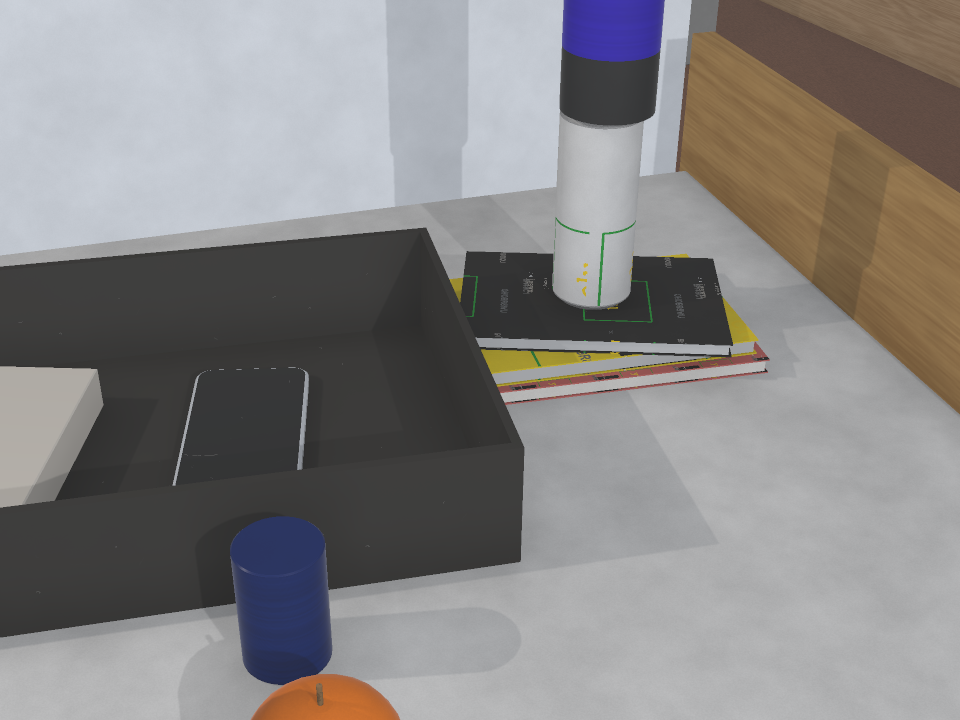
nearest pick (the can seen at (595, 212), the cylinder seen at (282, 599)): the cylinder
the phone seen at (244, 424) distance from lens: 78.2 cm
farther from lens, the spot at pixel (345, 718) or the book seen at (639, 324): the book seen at (639, 324)
the spot at pixel (525, 243) depth value: 101.9 cm
the spot at pixel (142, 280) z-depth: 83.7 cm
the spot at pixel (305, 227) depth (from camera): 103.9 cm
the spot at pixel (549, 317) depth (from camera): 85.5 cm
the spot at pixel (52, 561) camera range: 62.5 cm
